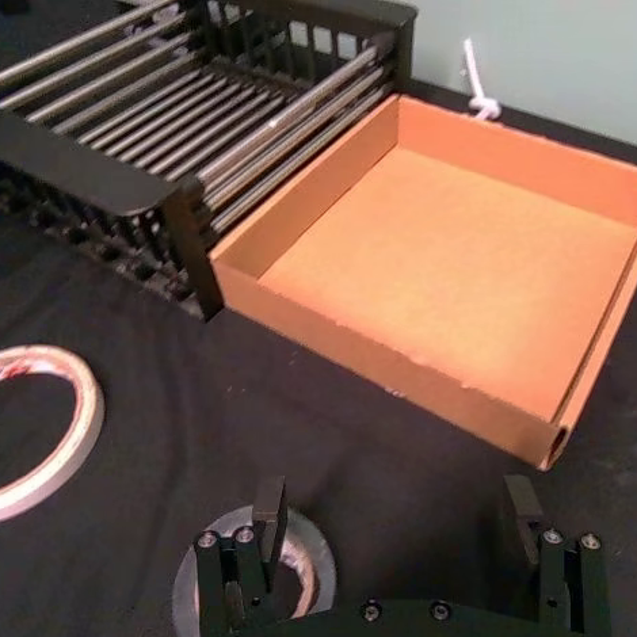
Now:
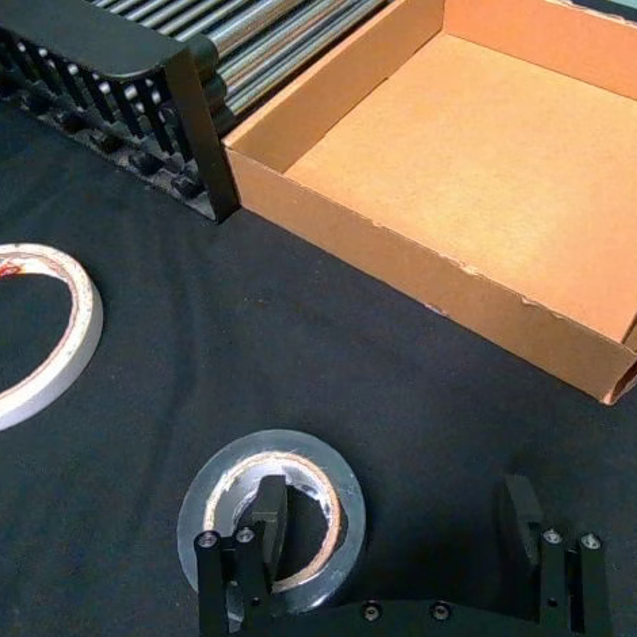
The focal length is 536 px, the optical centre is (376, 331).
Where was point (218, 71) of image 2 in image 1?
[205, 199]
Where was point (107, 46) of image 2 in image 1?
[114, 189]
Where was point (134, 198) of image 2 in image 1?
[131, 301]
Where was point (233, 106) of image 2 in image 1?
[217, 225]
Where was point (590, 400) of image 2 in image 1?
[528, 466]
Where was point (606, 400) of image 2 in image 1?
[542, 466]
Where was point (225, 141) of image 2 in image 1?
[211, 255]
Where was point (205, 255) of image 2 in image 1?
[193, 351]
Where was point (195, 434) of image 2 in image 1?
[187, 512]
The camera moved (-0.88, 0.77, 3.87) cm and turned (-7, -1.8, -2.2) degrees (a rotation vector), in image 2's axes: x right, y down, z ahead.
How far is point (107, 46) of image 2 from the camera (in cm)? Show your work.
In image 1: (114, 189)
Lens distortion: small
With the camera's turn undone = (114, 189) rotated by (7, 1.8, 2.2) degrees = (131, 109)
Disparity in y = 109 − 46 = 63 px
Pixels from centre = 109 − 331 = -222 px
Depth = (focal length × move down − pixels from centre × move ahead) / disparity = (536 × 0.77 − (-222) × 3.87) / 63 = (412.72 − (-859.14)) / 63 = 1271.86 / 63 = 20.2 cm
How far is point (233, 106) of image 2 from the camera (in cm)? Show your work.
In image 1: (217, 225)
Lens distortion: small
With the camera's turn undone = (217, 225) rotated by (7, 1.8, 2.2) degrees = (236, 150)
Disparity in y = 150 − 106 = 44 px
Pixels from centre = 150 − 331 = -181 px
Depth = (focal length × move down − pixels from centre × move ahead) / disparity = (536 × 0.77 − (-181) × 3.87) / 44 = (412.72 − (-700.47)) / 44 = 1113.19 / 44 = 25.3 cm
